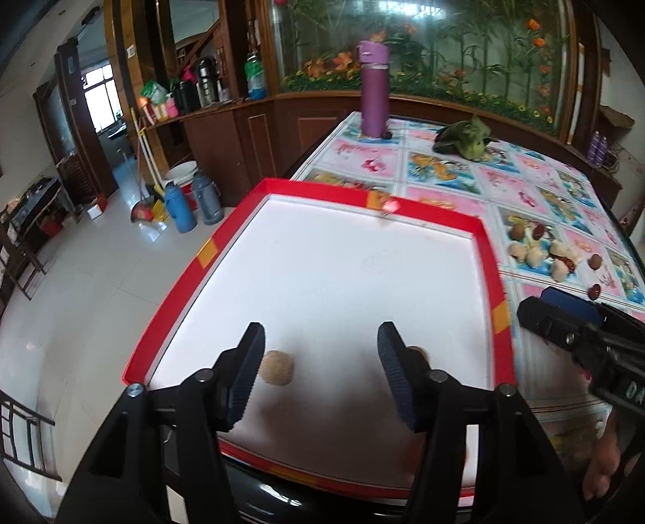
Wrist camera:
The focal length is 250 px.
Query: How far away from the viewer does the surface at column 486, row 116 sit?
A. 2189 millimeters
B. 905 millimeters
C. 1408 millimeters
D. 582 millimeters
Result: B
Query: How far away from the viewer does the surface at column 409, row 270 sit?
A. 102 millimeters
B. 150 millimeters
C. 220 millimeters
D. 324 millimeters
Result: C
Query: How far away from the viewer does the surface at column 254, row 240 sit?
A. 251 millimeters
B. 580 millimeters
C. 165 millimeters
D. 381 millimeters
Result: A
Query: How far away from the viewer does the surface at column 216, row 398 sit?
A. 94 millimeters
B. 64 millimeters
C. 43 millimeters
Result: B
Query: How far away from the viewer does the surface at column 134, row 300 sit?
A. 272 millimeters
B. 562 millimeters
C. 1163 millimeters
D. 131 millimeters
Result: C
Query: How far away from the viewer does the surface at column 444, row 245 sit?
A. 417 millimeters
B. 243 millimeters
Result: B
